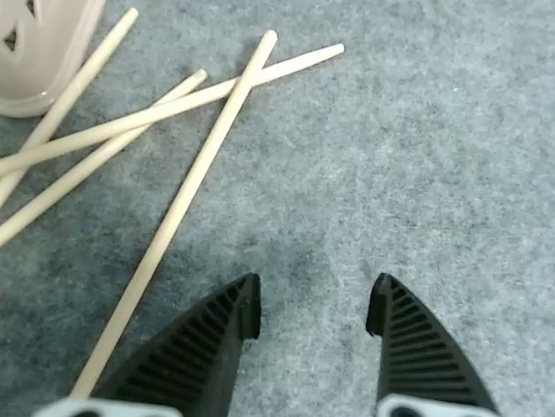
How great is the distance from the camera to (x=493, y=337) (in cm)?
15.0

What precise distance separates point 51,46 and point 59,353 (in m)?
0.122

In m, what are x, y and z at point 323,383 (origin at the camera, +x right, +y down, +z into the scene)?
(0.016, 0.062, 0.142)

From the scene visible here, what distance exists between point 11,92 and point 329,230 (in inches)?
5.47

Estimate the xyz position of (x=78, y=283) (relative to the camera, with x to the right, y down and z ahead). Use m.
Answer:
(-0.071, 0.027, 0.146)

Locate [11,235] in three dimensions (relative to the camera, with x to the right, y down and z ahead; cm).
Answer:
(-9.7, 1.0, 14.8)

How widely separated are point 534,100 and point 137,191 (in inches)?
7.16

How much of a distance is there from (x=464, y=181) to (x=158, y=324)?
5.32 inches

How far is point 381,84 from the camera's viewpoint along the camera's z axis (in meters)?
0.181

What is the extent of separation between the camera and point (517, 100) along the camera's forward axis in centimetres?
18.4

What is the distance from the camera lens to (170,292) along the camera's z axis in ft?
0.481

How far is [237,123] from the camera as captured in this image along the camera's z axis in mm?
169

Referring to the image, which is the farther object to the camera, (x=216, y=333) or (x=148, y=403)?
(x=216, y=333)

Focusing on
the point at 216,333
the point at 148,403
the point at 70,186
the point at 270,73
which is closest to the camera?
the point at 148,403

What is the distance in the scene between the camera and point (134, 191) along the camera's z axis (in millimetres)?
157

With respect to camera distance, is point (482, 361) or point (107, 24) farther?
point (107, 24)

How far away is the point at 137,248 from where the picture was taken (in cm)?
15.1

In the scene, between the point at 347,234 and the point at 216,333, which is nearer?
the point at 216,333

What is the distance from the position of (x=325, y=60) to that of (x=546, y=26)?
120mm

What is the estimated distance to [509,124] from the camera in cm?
18.0

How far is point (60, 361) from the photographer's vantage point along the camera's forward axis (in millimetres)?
138

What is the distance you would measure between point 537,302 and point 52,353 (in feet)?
0.589

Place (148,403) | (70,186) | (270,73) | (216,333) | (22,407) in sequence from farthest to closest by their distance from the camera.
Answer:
(270,73) → (70,186) → (22,407) → (216,333) → (148,403)
